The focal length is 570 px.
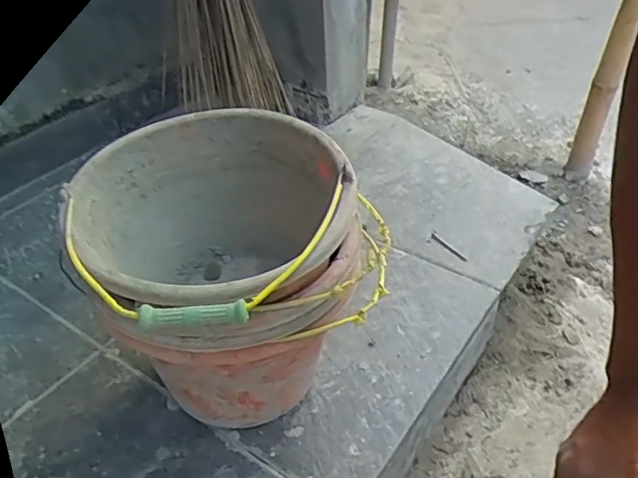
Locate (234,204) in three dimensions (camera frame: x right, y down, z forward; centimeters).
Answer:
(-10.8, -4.5, 72.5)

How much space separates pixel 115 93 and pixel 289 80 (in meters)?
0.409

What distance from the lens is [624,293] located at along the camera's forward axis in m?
0.376

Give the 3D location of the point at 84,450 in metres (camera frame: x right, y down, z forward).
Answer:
(-0.278, 0.250, 0.671)

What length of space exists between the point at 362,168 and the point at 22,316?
659 mm

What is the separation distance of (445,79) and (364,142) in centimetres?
84.7

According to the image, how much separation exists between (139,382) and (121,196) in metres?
0.259

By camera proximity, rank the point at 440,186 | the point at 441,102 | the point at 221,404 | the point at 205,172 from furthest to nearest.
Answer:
the point at 441,102 > the point at 440,186 > the point at 205,172 > the point at 221,404

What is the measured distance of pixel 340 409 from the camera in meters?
0.698

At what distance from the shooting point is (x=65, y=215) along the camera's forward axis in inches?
21.60

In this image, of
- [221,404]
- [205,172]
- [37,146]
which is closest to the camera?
[221,404]

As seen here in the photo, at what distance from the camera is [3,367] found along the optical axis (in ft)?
2.593

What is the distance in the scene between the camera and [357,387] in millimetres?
719

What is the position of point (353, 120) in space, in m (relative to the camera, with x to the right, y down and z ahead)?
(0.077, -0.269, 1.283)

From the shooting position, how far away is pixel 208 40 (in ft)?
3.836

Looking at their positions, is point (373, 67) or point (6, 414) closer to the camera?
point (6, 414)

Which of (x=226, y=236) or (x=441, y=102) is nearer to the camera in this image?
(x=226, y=236)

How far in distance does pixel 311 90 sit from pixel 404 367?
28.49 inches

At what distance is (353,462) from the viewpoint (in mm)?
636

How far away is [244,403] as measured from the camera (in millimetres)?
630

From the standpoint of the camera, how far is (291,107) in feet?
4.275

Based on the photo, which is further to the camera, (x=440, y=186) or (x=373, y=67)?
(x=373, y=67)

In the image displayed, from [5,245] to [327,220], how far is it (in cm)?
78.0
